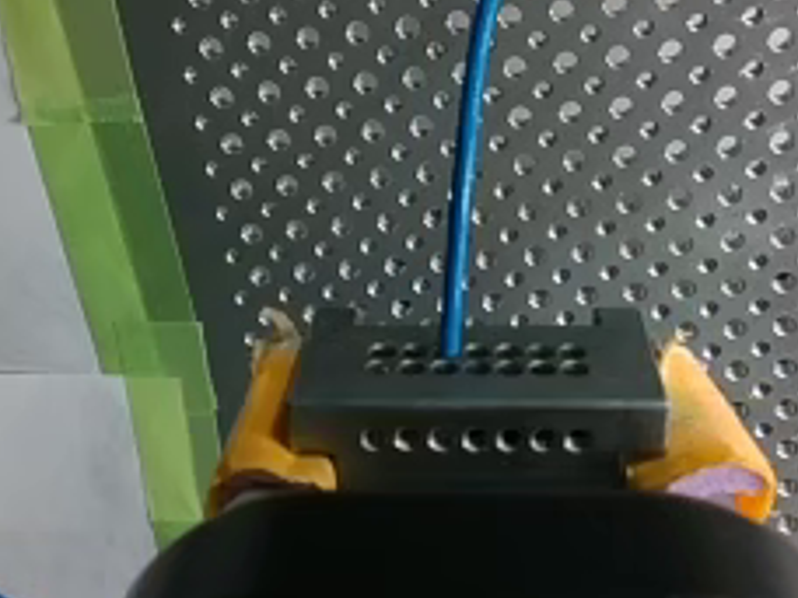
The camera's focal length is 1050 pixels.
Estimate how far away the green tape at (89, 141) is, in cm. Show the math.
Physical size: about 5.1 cm
Opposite edges: (52, 216), (160, 185)
Size in pixels = sqrt((160 - 52)^2 + (216 - 185)^2) = 112 px
Distance from the camera = focal length * physical size / size in pixels = 1050 * 5.1 / 112 = 47.8 cm
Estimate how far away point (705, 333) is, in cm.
44.6
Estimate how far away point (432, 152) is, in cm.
42.8
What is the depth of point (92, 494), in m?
0.517
